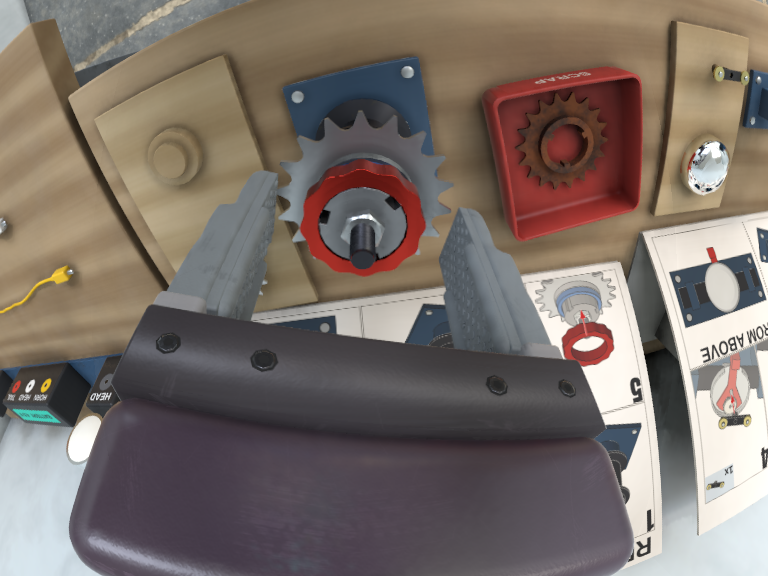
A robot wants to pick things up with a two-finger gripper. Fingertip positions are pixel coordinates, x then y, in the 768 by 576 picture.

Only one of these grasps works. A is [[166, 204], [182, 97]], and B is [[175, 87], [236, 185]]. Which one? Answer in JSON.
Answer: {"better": "A", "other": "slips"}

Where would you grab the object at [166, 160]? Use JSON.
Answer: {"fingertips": [[149, 124], [202, 186]]}

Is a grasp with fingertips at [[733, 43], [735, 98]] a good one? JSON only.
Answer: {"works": true}

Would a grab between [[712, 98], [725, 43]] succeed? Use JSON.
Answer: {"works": true}

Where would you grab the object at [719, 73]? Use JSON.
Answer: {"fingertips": [[717, 87], [720, 52]]}

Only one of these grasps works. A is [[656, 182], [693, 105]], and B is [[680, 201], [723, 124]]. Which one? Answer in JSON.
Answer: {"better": "B", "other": "misses"}

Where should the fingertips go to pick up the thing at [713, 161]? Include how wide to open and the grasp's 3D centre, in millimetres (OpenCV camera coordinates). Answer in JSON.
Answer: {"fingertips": [[683, 197], [719, 126]], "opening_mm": 78, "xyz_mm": [286, -113, 236]}

